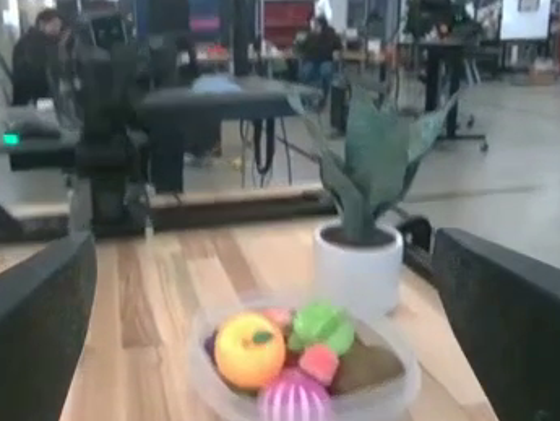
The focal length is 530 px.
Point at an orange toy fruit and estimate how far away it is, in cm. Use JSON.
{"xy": [252, 342], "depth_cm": 37.9}
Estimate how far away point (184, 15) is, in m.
1.17
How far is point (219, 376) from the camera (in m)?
0.39
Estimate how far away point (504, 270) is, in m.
0.08
